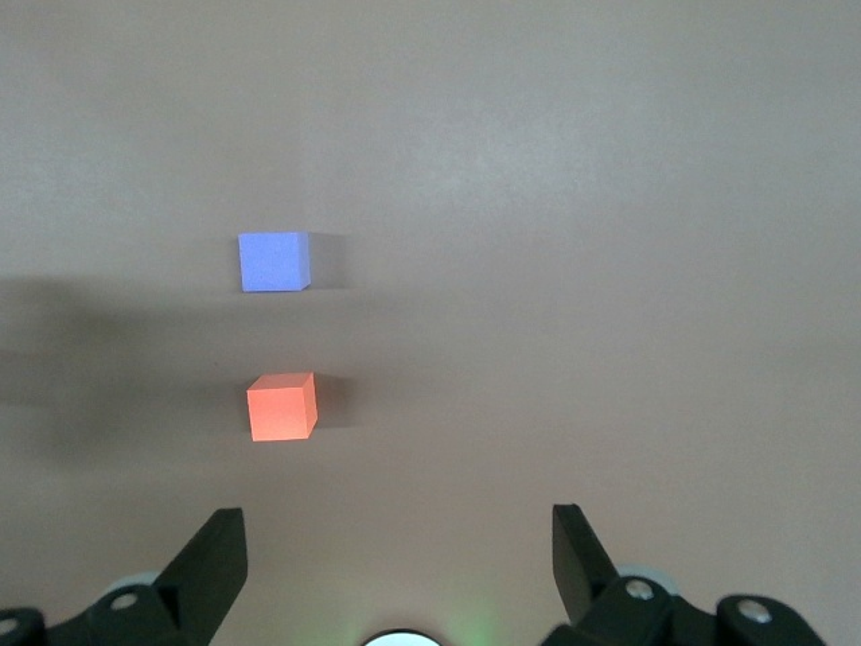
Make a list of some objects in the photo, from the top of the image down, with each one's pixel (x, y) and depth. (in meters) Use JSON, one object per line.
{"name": "blue cube", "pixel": [279, 261], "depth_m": 0.539}
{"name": "orange cube", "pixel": [281, 407], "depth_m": 0.571}

